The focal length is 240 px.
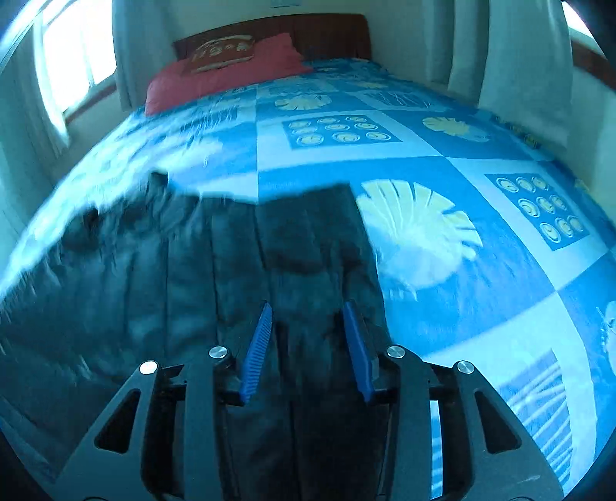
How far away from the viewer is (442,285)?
0.147 m

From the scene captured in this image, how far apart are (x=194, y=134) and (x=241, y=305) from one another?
419mm

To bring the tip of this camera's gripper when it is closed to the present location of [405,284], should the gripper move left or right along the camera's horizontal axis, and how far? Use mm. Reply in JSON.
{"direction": "right", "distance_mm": 65}

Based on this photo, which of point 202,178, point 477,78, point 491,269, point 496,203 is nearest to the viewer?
point 491,269

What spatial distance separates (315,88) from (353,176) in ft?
1.605

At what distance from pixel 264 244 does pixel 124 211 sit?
181 mm

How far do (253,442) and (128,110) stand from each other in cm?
169.1

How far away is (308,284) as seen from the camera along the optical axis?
0.133 m

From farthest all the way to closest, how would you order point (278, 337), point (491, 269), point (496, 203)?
1. point (496, 203)
2. point (491, 269)
3. point (278, 337)

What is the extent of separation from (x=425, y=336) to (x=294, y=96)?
582mm

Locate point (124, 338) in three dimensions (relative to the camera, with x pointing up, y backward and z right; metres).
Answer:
(-0.058, -0.112, -0.120)

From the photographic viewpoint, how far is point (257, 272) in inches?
5.50

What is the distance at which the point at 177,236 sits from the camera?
0.549ft

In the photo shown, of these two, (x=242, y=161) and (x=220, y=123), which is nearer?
(x=242, y=161)

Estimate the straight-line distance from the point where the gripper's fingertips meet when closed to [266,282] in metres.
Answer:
0.031

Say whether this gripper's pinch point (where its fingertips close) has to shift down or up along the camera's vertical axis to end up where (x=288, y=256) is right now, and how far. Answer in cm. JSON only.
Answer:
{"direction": "up", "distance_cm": 3.2}

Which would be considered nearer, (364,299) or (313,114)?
(364,299)

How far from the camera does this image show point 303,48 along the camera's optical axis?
0.964 meters

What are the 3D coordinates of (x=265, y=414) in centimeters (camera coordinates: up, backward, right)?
(-7.9, -9.3, -2.1)

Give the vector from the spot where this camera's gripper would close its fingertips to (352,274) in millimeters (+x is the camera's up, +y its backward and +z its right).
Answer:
(22, -6, 24)

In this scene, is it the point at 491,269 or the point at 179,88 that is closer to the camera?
the point at 491,269

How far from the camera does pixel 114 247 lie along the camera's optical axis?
0.173 m

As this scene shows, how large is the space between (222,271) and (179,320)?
42 millimetres

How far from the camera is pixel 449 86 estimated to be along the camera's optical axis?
16.52 inches

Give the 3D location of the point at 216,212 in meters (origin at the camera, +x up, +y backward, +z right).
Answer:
(0.029, -0.181, -0.075)

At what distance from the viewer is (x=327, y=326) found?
11.8cm

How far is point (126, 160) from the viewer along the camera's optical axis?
0.389 metres
